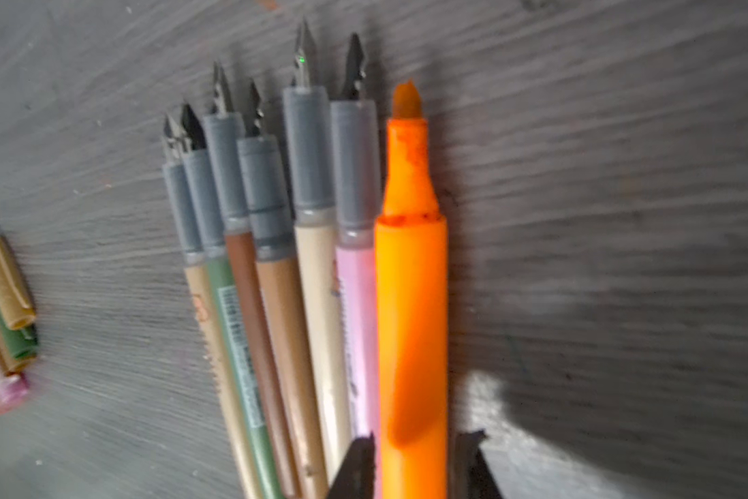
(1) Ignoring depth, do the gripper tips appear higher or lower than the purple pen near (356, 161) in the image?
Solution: lower
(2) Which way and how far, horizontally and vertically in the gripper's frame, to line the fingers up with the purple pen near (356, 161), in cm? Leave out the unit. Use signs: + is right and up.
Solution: -1.2, 5.0
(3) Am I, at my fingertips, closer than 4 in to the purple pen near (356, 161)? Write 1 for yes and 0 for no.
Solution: 1
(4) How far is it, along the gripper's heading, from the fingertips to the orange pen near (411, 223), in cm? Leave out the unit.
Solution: 1.6
